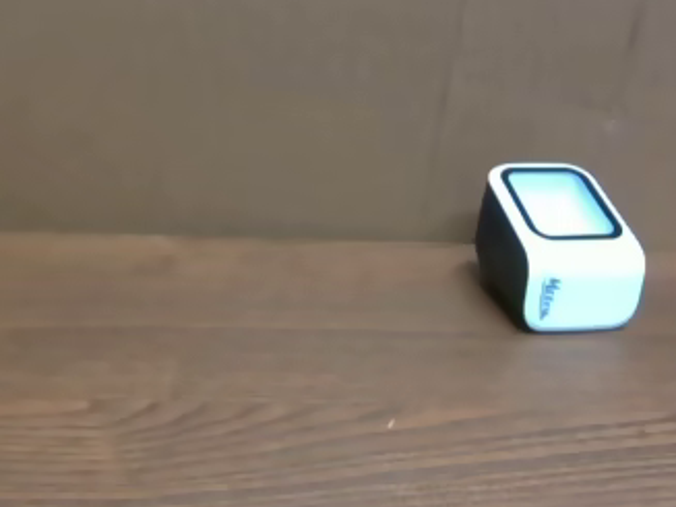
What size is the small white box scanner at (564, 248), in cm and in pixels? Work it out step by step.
True size ~ 11.7 cm
Edge pixels: (476, 248), (641, 248)
Size in the image = 641 - 476 = 165 px
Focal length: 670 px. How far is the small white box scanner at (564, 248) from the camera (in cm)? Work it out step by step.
Depth = focal length * true size / size in the image = 670 * 11.7 / 165 = 47.5 cm
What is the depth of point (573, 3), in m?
0.533
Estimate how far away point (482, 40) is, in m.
0.549
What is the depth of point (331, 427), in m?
0.388
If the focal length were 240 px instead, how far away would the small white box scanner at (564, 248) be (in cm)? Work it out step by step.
Depth = focal length * true size / size in the image = 240 * 11.7 / 165 = 17.0 cm
